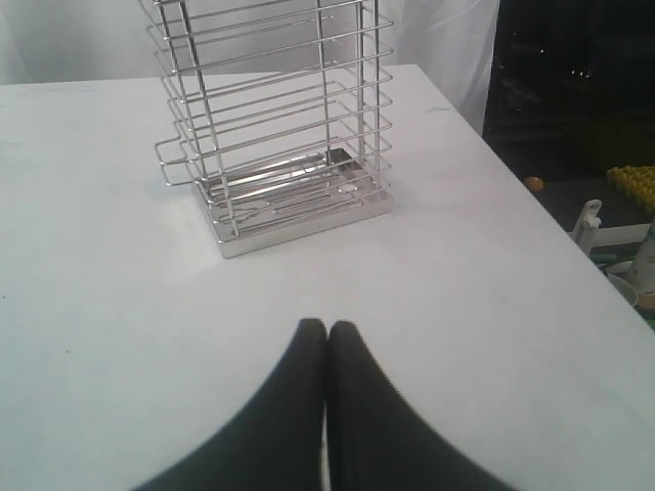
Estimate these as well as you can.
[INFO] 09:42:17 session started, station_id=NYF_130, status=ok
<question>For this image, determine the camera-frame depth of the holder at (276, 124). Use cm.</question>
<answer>The depth at the holder at (276, 124) is 58.5 cm.</answer>
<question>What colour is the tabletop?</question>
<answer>White</answer>
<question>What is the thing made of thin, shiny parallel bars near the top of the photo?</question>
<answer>A metal wire rack</answer>
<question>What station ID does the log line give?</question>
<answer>The station ID is NYF_130.</answer>
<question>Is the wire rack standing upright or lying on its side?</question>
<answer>The rack is standing upright.</answer>
